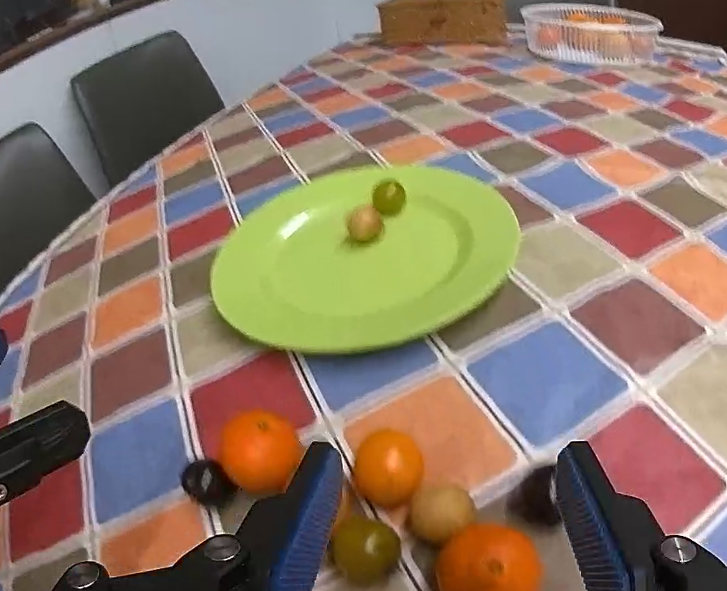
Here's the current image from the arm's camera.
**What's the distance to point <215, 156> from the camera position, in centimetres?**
About 60.8 cm.

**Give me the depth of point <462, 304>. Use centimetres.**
About 28.1 cm.

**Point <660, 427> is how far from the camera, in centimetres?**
About 21.3 cm.

